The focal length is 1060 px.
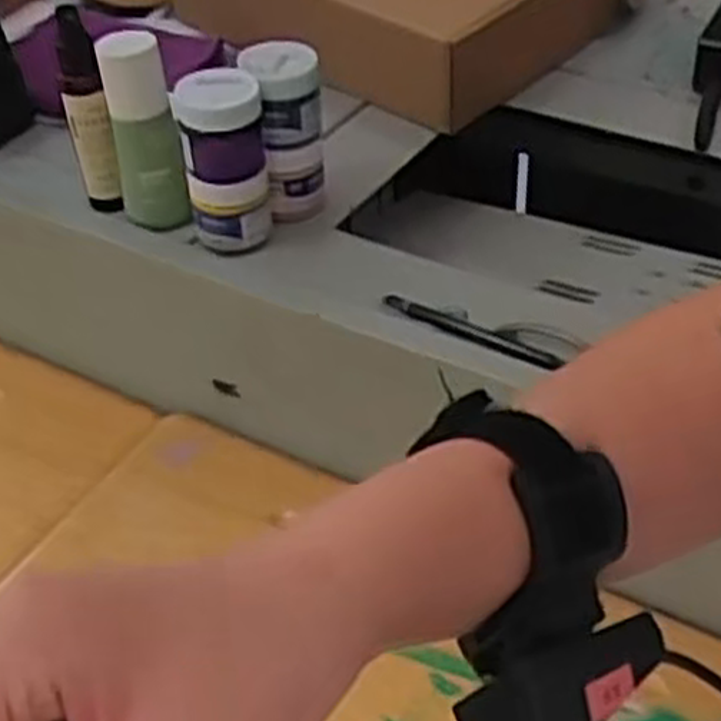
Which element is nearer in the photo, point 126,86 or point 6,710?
point 6,710

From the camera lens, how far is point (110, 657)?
214 mm

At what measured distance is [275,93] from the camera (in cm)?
74.5

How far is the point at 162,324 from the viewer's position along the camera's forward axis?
0.807 metres

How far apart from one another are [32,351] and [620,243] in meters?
0.506

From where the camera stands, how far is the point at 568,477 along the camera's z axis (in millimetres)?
302

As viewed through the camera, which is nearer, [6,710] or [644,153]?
[6,710]

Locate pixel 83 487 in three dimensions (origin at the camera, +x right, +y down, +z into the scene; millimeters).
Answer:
(-215, 99, 834)

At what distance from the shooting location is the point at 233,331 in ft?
2.515

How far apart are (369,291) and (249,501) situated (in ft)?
0.587

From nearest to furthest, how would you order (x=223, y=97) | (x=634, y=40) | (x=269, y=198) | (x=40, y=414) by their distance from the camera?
(x=223, y=97) → (x=269, y=198) → (x=40, y=414) → (x=634, y=40)

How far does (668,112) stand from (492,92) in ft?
0.488

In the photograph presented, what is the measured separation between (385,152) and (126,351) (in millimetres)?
263

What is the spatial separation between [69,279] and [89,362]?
80 mm

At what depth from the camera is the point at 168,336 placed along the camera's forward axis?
32.02 inches

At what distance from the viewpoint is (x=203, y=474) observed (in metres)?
0.798

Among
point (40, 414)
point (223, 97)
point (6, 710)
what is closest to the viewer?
point (6, 710)

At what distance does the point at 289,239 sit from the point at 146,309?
119mm

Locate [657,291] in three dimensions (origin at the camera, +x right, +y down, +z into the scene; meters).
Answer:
(0.232, -0.054, 0.830)

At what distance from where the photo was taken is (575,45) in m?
0.956

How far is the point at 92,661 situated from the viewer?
0.212 m

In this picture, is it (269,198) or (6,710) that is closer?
(6,710)

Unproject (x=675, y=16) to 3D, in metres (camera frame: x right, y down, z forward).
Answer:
(0.294, -0.319, 1.005)
